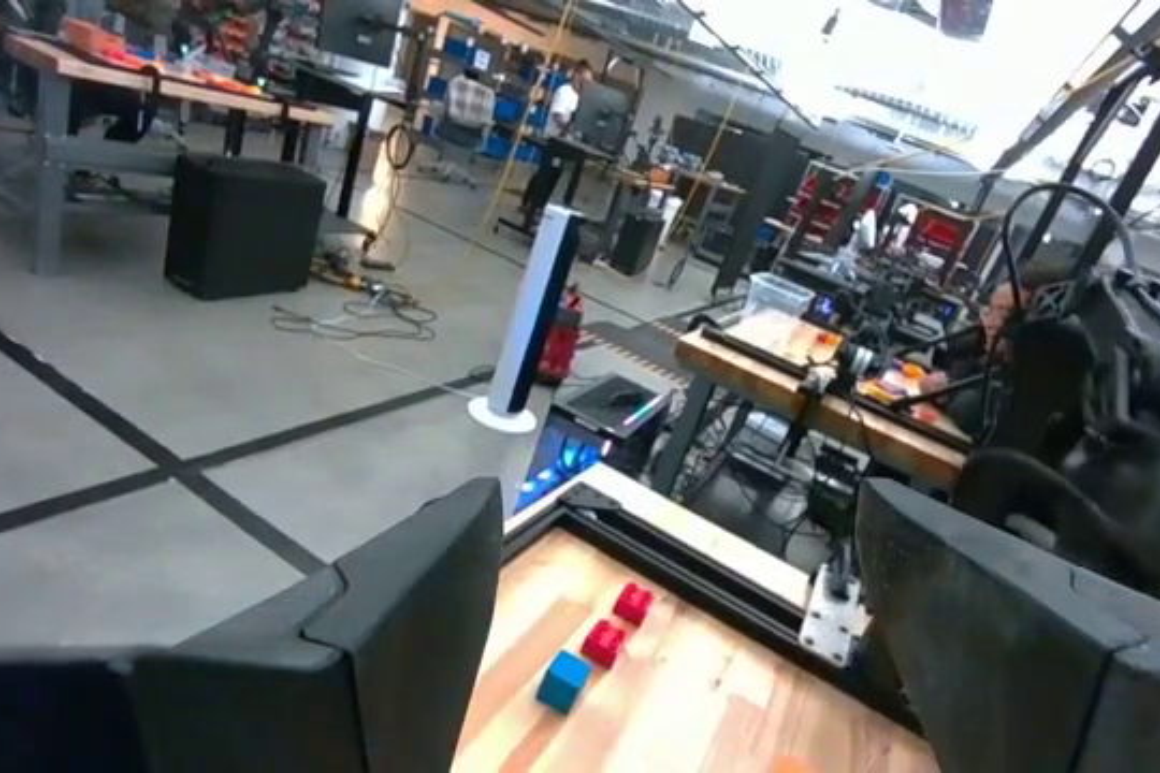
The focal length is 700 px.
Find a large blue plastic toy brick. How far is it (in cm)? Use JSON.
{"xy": [568, 673], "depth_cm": 54.5}
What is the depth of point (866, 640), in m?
0.716
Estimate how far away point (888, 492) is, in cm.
9.8
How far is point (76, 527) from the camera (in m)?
1.725
